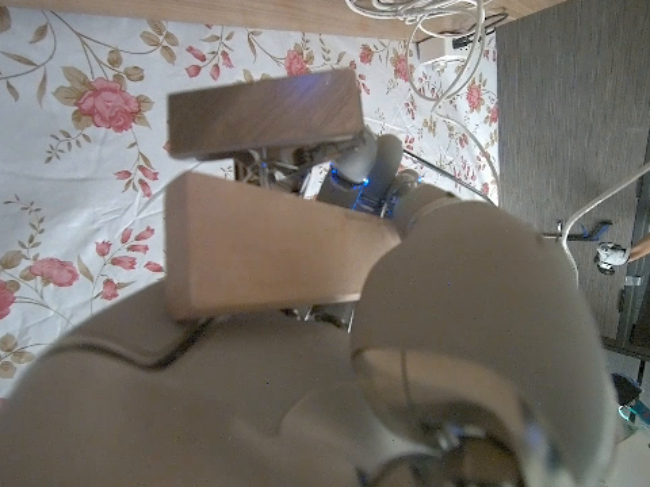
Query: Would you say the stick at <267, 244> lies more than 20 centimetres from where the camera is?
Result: no
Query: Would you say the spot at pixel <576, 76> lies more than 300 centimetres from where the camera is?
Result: no
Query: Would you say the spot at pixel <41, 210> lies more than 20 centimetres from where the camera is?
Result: yes
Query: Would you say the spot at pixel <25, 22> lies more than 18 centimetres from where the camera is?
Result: yes
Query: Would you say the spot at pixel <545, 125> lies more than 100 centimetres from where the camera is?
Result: yes
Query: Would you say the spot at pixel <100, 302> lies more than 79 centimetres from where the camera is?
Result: no
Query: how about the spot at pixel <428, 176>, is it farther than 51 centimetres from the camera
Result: yes
